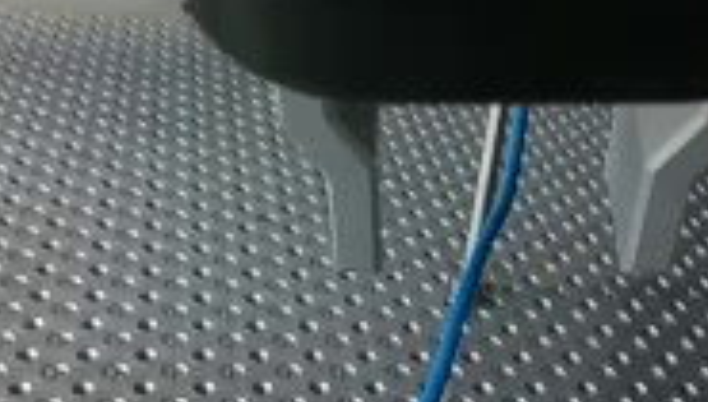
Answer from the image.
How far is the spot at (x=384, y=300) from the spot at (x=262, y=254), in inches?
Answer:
2.3in
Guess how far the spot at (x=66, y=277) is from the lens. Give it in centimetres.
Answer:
46.1cm
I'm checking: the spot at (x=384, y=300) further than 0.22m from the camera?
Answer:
yes
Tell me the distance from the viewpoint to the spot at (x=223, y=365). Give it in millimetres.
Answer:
417mm
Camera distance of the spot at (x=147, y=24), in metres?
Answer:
0.752m
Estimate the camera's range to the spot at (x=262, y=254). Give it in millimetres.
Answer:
493mm
